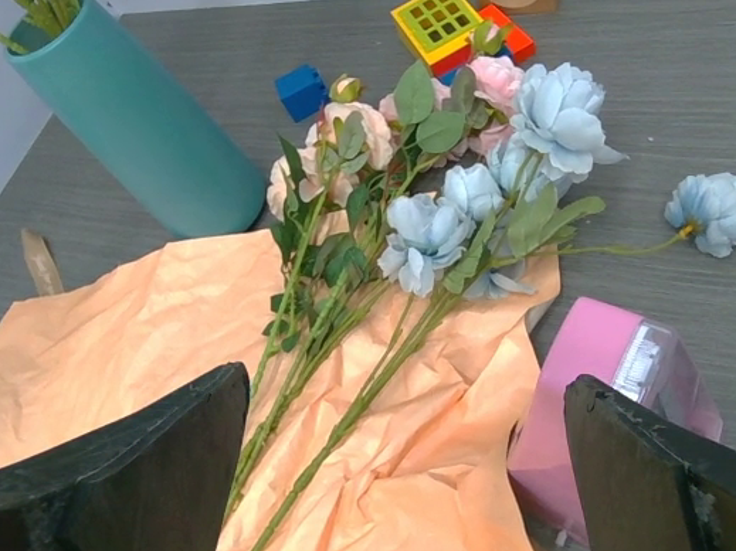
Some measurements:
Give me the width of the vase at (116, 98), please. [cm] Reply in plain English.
The breadth of the vase at (116, 98) is about 8.5 centimetres.
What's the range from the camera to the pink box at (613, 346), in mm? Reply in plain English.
Relative to the camera, the pink box at (613, 346) sits at a depth of 209 millimetres.
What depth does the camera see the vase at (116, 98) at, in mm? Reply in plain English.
Seen from the camera, the vase at (116, 98) lies at a depth of 431 millimetres.
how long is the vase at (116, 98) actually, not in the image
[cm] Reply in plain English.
The real-world length of the vase at (116, 98) comes to approximately 20.5 centimetres.
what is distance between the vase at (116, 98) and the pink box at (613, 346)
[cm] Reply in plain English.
Measured in 3D, the distance from the vase at (116, 98) to the pink box at (613, 346) is 39.2 centimetres.
